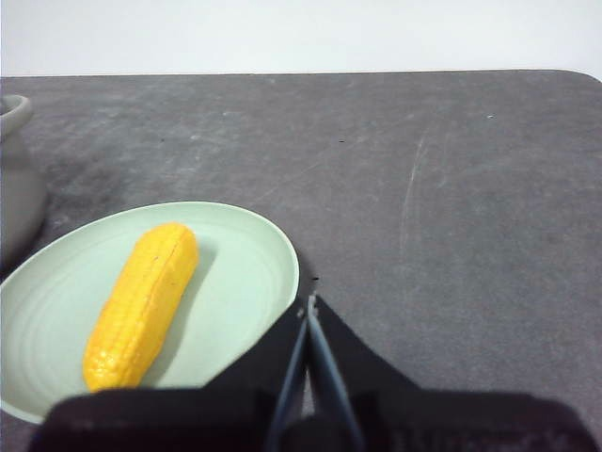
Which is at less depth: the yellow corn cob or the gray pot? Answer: the yellow corn cob
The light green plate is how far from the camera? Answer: 12.3 inches
